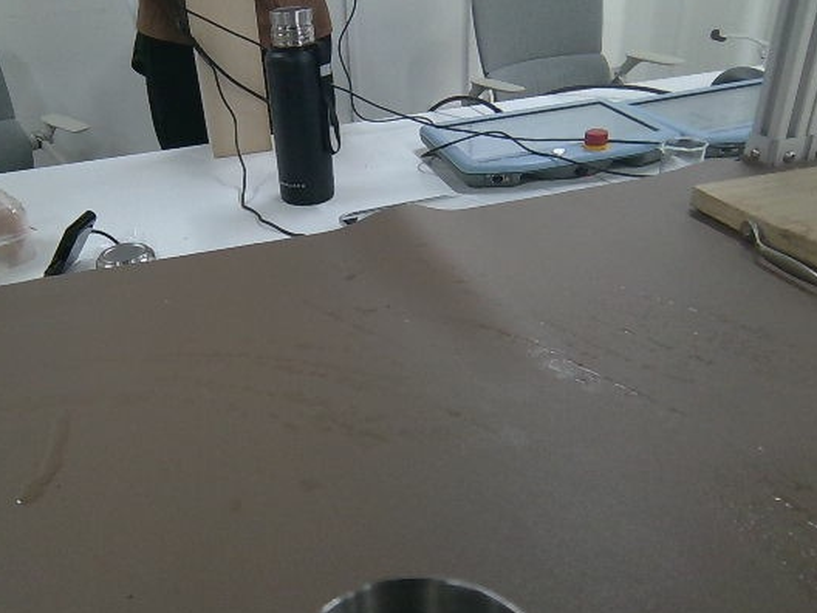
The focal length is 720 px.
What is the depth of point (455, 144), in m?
0.973
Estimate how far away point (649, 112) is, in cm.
103.6
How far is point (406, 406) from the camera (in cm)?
36.4
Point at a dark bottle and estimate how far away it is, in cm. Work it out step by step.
Pixel: (294, 85)
Opposite edges: (290, 8), (311, 204)
Apparent size = sqrt((311 - 290)^2 + (204 - 8)^2) = 197 px
Real size: about 22.5 cm
Distance = focal length * real size / apparent size = 720 * 22.5 / 197 = 82.2 cm
